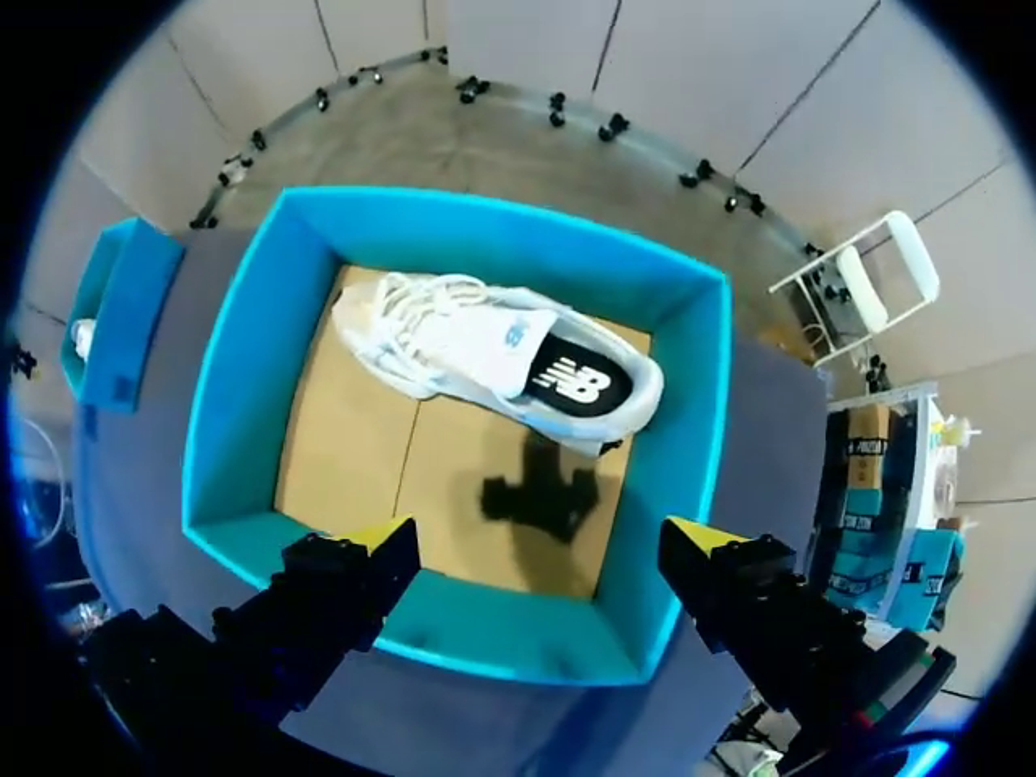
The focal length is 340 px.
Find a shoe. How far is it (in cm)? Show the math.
Location: (501, 355)
Opposite edges: (480, 405), (518, 288)
Apparent size = sqrt((518 - 480)^2 + (405 - 288)^2) = 123 px
True size: about 8.2 cm
Depth = focal length * true size / apparent size = 340 * 8.2 / 123 = 22.7 cm
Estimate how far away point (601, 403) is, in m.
0.281
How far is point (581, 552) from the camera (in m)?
0.305
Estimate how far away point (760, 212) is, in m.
1.395
